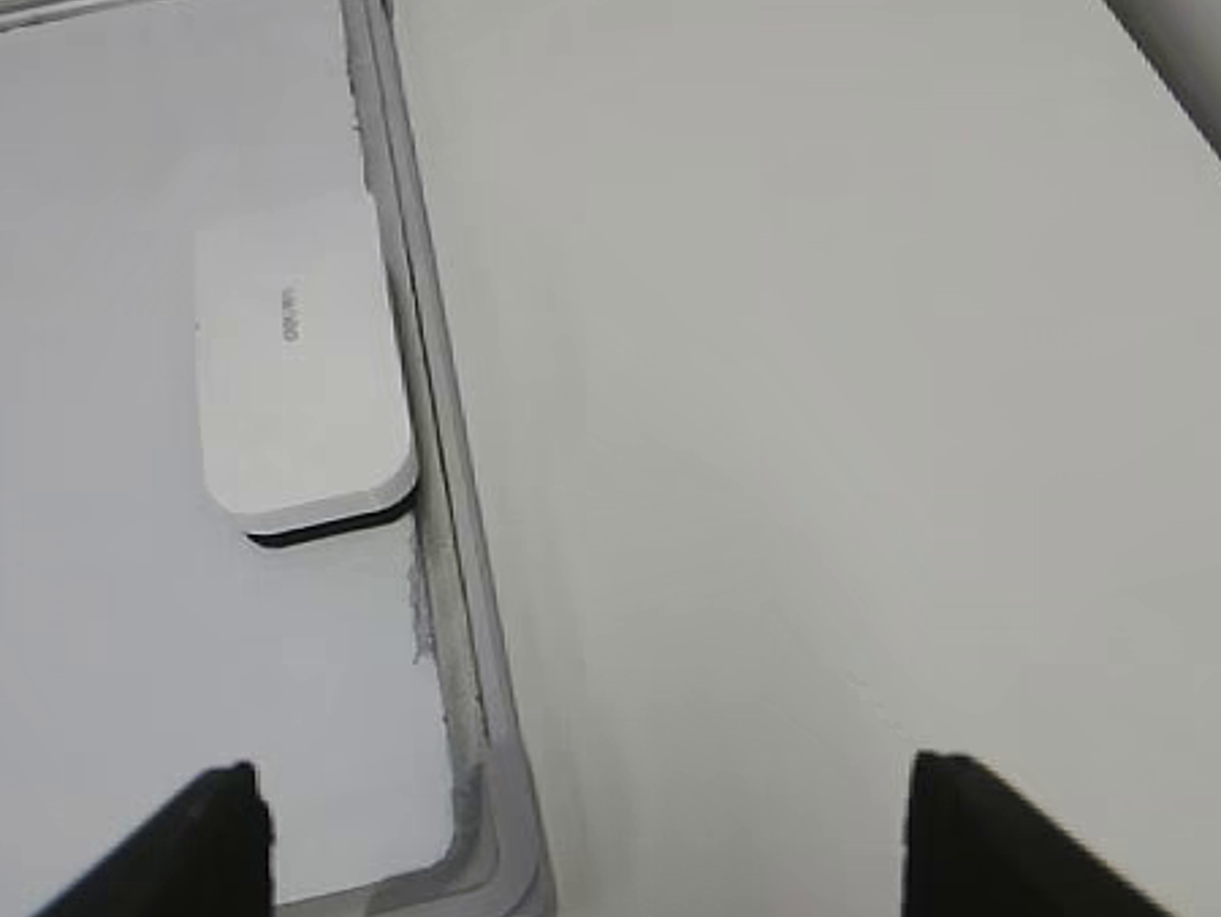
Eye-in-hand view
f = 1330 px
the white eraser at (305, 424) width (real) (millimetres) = 59
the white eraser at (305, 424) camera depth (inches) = 15.0
